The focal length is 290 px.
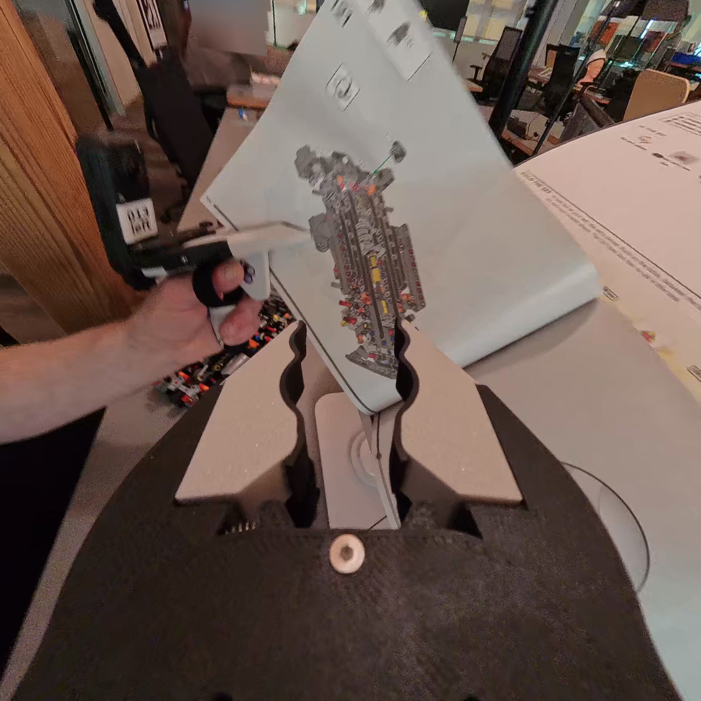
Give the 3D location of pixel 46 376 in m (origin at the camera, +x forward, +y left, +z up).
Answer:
(0.280, 0.290, -0.025)

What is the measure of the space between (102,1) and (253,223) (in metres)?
2.049

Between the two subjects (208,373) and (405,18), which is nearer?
(405,18)

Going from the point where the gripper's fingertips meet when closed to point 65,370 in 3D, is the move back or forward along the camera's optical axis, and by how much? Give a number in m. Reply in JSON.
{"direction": "forward", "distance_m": 0.127}

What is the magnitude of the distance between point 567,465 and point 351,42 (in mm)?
284

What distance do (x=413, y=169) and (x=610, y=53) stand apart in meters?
7.635

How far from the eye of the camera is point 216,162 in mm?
1033

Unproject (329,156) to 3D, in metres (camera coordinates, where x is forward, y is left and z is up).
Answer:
(0.211, 0.015, 0.140)

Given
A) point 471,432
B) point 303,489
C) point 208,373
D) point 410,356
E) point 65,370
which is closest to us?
point 471,432

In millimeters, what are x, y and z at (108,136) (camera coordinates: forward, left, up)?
(221, 182, 161)

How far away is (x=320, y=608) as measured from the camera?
0.043 m

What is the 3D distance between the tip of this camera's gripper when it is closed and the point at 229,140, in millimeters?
1401

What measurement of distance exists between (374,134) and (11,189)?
0.678 metres

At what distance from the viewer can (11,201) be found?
0.514 metres

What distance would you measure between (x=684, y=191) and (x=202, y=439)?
1.201ft

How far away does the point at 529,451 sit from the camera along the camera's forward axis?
7.2 cm

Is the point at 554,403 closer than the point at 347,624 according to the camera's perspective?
No

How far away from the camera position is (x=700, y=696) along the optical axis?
15.4 cm

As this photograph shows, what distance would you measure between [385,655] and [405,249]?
0.213 metres

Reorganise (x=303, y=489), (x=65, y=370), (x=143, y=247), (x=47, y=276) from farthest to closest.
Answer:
(x=47, y=276), (x=303, y=489), (x=65, y=370), (x=143, y=247)

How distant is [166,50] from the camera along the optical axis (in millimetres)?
926

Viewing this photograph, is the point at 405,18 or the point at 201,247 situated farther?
the point at 201,247

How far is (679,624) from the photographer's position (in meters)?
0.150

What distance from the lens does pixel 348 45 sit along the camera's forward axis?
17.6 cm

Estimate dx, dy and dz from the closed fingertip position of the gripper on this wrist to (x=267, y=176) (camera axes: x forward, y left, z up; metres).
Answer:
(0.077, 0.066, 0.121)

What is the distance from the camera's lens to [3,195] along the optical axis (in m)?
0.505

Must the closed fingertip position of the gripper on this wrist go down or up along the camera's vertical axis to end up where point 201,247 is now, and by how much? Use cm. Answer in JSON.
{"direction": "up", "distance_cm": 6.5}
